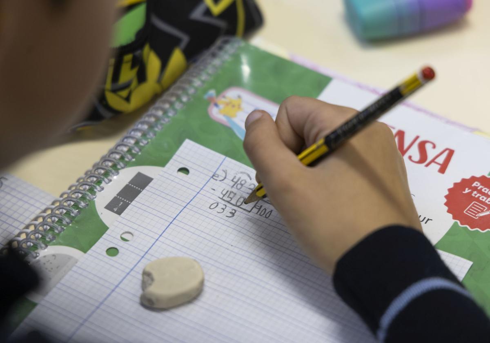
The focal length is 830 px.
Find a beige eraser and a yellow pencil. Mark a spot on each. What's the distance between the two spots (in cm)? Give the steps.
Beige eraser: pixel (171, 281), depth ~ 44.5 cm
Yellow pencil: pixel (356, 124), depth ~ 43.0 cm
Difference across the image ~ 12.9 cm
Depth difference = 44.5 - 43.0 = 1.5 cm
Distance = sqrt(difference across the image**2 + depth difference**2) = sqrt(12.9**2 + 1.5**2) = 13.0 cm
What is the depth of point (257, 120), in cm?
47.4
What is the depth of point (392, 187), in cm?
44.6
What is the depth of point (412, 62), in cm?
61.5
